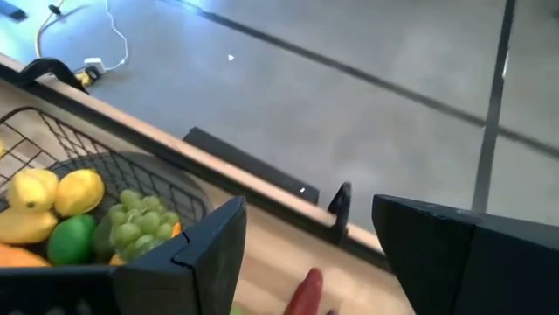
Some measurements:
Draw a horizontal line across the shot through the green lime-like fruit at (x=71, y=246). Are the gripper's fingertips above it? yes
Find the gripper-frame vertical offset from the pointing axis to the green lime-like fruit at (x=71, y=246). down: 6.6in
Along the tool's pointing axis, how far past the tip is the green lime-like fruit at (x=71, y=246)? approx. 7.5in
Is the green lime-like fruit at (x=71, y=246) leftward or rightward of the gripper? left
